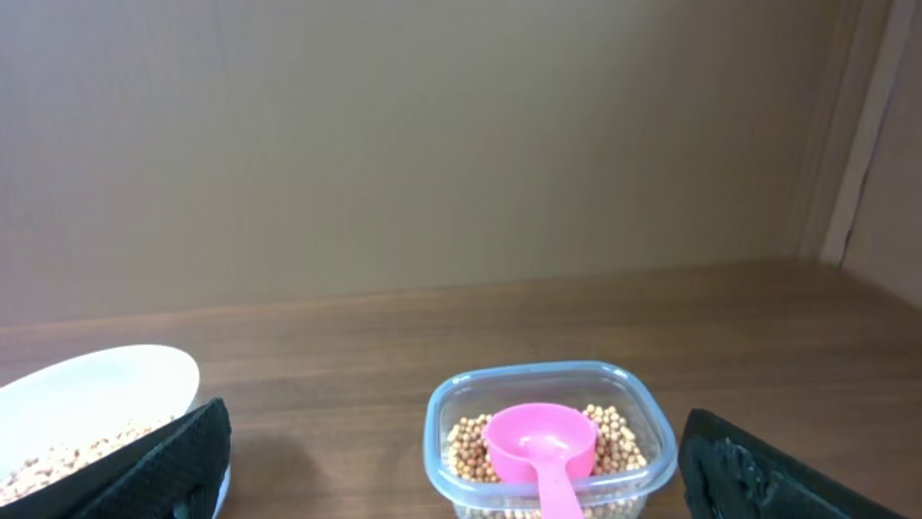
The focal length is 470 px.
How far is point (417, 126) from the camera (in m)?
0.571
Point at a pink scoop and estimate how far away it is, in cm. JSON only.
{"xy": [539, 434], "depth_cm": 34.6}
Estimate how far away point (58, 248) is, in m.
0.612
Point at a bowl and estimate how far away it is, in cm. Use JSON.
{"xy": [581, 382], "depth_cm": 36.3}
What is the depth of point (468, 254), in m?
0.644
